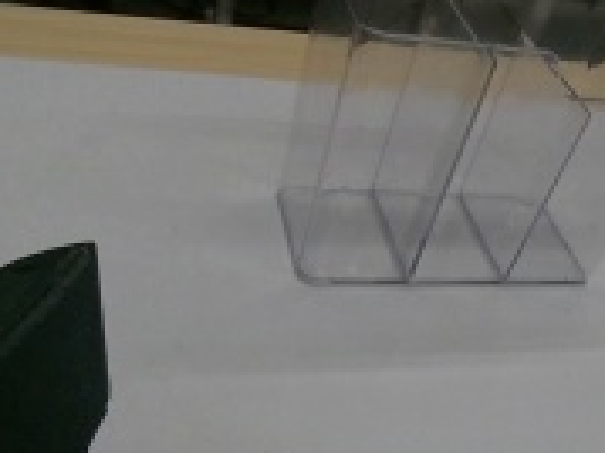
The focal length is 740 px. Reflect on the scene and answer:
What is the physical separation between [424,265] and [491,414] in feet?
0.224

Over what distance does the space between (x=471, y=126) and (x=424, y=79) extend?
0.022m

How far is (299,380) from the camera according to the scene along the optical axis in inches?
9.44

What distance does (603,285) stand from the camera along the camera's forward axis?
0.308 metres

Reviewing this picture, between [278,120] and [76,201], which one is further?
[278,120]

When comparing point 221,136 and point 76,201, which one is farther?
point 221,136

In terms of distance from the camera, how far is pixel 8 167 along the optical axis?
0.295 metres

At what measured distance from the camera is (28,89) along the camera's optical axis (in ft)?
1.107

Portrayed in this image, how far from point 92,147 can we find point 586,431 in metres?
0.224

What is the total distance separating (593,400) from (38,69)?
28.1cm

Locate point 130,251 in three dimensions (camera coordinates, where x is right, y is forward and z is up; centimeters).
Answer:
(-6.3, 27.2, -1.0)

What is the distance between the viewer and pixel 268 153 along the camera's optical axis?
33.4 centimetres

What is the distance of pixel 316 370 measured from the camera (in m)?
0.244

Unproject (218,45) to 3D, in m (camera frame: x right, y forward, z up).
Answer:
(-0.049, 0.446, 0.106)

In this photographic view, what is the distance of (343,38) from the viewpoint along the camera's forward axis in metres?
0.249

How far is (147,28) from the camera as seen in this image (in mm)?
445

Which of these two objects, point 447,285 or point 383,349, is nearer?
point 383,349
